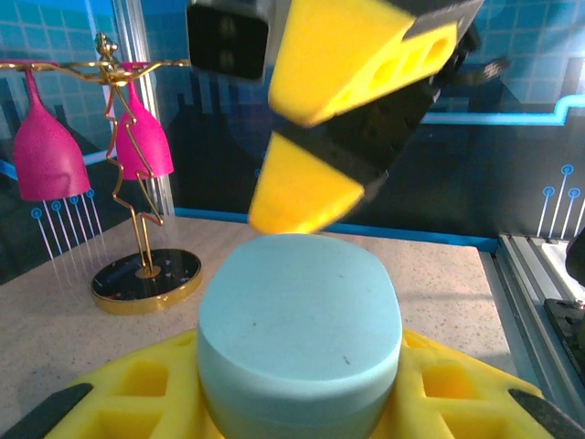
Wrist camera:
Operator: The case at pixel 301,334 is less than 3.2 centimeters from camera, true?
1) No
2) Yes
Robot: 1
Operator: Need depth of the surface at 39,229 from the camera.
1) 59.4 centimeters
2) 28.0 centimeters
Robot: 1
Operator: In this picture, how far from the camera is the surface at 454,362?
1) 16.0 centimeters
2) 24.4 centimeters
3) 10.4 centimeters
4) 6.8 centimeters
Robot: 4
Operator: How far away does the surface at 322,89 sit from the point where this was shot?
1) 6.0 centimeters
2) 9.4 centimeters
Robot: 2
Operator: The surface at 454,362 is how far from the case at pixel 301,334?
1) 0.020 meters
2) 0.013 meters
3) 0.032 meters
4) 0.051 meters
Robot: 3
